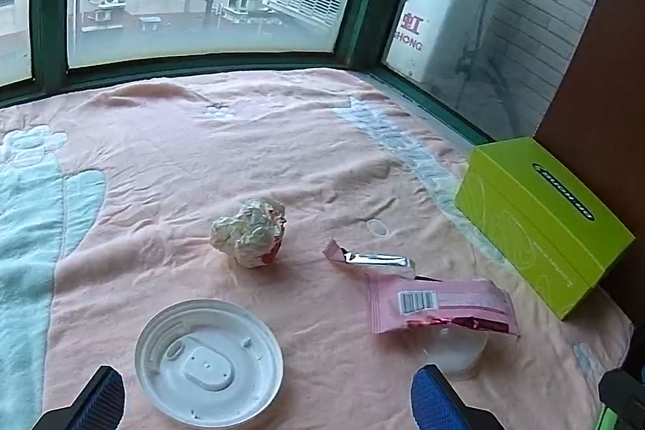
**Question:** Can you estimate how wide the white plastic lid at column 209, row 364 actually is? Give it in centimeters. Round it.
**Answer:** Around 10 centimeters.

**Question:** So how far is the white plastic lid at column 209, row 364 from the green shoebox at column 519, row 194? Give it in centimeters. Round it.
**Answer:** Around 36 centimeters.

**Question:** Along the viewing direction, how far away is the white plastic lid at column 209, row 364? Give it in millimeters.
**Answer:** Around 256 millimeters.

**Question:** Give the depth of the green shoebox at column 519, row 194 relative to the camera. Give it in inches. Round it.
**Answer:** Around 14 inches.

